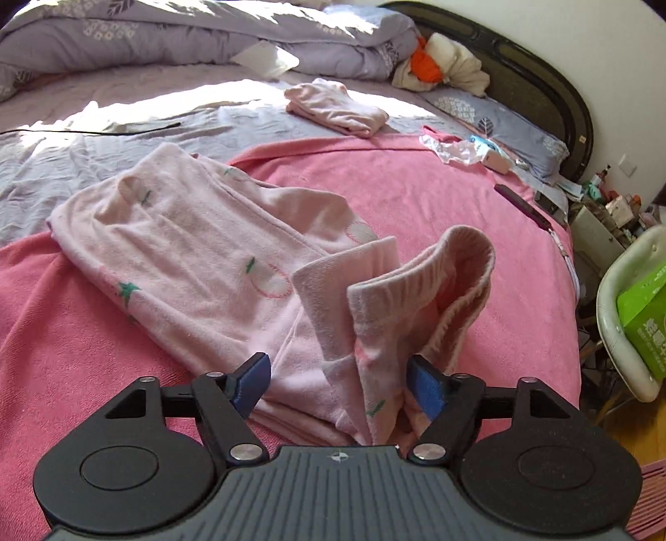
[request] Let me know the depth of pixel [221, 383].
[reply] 90mm
[request] How far into the scene is pixel [587, 391], counting from the camera?
[reply] 961mm
[request] Pixel [397, 181] is further than pixel [355, 390] by how much?
[reply] 327mm
[request] Of pixel [504, 72] and pixel [477, 399], which has the smaller depth?
[reply] pixel [477, 399]
[request] Let me know the depth of pixel [125, 202].
[reply] 195mm
[request] Quick check: how far is pixel [355, 390] from pixel [397, 181]?
[reply] 389mm
